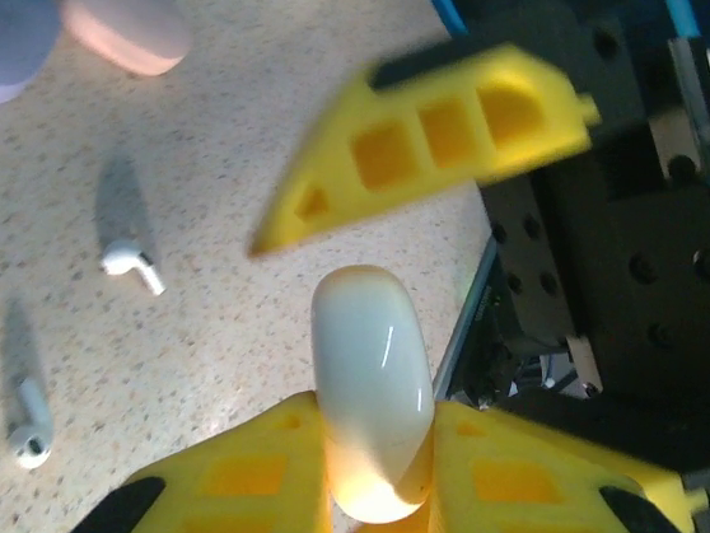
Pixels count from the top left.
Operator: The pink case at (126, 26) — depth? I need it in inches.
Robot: Approximately 9.2 inches.
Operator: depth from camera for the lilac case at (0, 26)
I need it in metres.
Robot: That's 0.193 metres.
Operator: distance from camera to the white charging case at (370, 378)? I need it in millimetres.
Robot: The white charging case at (370, 378) sits about 79 millimetres away.
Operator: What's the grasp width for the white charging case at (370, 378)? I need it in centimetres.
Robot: About 1.9 centimetres across.
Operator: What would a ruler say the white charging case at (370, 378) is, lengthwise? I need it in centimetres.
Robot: 4.4 centimetres end to end.
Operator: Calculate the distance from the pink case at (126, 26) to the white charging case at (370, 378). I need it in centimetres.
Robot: 23.3 centimetres or so.
